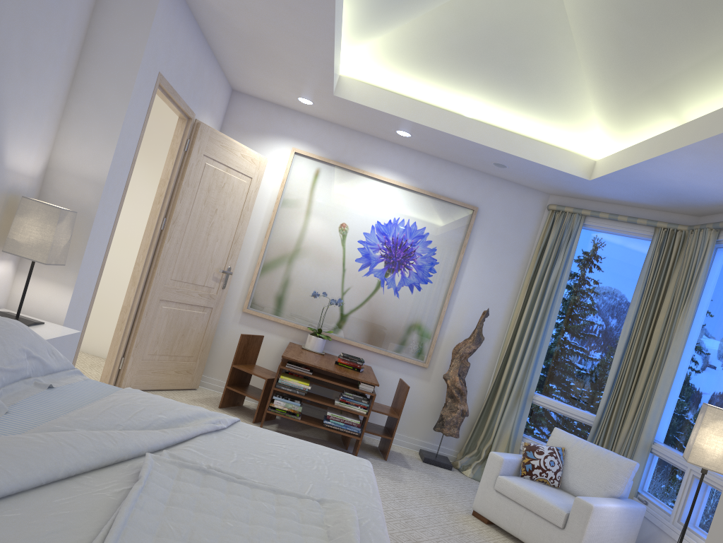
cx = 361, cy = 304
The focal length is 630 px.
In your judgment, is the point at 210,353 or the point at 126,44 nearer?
the point at 126,44

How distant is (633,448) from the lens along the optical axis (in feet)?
14.9

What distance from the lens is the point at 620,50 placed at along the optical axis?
3690mm

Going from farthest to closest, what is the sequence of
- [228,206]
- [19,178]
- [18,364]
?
[228,206] > [19,178] > [18,364]

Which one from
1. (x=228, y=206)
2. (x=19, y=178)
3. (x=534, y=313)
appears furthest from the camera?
(x=534, y=313)

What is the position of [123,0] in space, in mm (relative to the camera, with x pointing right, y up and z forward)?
(-1211, 1552, 3187)

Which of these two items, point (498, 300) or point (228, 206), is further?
point (498, 300)

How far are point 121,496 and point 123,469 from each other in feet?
0.76

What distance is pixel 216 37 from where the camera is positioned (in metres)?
4.05

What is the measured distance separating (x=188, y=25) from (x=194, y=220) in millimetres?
1400

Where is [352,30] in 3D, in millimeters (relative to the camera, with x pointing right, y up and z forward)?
(-57, 1778, 4057)

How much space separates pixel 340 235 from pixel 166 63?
2.18 meters

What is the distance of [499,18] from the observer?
13.1 feet

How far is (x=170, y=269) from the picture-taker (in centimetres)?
459

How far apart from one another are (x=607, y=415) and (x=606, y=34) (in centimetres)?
273

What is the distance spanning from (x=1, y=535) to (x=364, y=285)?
13.8ft

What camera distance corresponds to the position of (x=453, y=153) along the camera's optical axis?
5.11 metres

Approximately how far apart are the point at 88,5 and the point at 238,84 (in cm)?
198

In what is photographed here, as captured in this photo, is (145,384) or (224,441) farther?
(145,384)

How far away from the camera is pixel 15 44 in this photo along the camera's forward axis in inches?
103

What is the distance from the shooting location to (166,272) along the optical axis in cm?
456

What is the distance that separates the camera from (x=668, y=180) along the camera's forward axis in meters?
4.07

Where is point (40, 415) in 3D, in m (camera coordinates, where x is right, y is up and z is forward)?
(-1.11, -0.38, 2.16)
